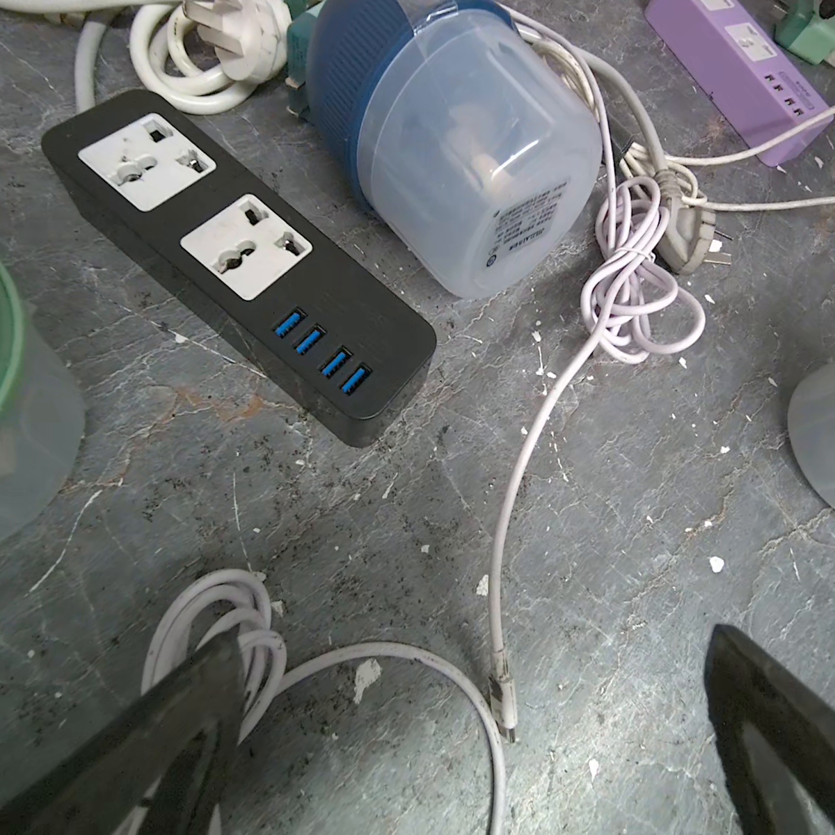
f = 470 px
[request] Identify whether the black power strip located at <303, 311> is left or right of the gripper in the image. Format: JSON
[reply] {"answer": "left"}
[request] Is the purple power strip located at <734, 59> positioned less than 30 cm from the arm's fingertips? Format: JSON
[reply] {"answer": false}
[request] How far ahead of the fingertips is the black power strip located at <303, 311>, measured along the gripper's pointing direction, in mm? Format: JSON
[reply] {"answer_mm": 106}
